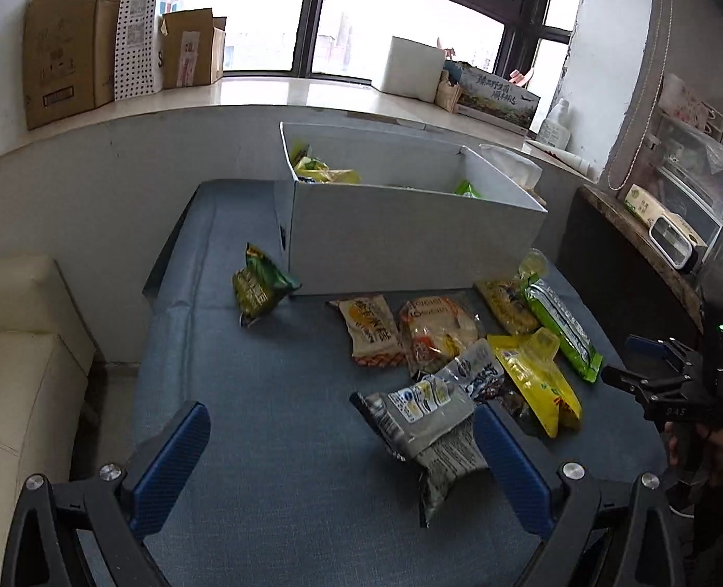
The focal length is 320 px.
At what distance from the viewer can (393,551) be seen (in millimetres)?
157

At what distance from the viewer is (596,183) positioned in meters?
0.655

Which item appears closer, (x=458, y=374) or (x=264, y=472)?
(x=264, y=472)

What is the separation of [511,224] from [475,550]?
0.311 m

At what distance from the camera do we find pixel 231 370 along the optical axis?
0.769ft

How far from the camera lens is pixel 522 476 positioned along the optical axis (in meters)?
0.070

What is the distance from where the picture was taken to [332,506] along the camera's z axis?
0.575 feet

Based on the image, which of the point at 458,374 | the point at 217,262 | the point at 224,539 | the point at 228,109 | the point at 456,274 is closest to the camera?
the point at 224,539

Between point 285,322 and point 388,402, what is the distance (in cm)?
13.1

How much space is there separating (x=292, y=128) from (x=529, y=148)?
620 millimetres

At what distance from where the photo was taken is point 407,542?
0.163 metres

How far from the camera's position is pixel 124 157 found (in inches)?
15.41

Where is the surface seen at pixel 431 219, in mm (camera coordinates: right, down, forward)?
(65, -69, 287)

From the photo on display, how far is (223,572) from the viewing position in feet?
0.404

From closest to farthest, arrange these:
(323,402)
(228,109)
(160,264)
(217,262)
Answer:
(323,402) → (217,262) → (228,109) → (160,264)

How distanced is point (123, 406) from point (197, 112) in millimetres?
782

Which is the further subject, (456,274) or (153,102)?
(153,102)

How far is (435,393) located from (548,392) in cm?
12.4

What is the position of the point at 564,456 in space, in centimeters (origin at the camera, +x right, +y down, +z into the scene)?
(19.6, 14.9, 22.8)

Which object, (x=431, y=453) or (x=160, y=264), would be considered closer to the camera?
(x=431, y=453)

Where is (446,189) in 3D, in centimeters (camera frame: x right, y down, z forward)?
(14.2, -17.3, 50.0)

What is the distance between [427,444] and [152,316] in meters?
0.261

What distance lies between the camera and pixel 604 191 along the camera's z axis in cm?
66.3
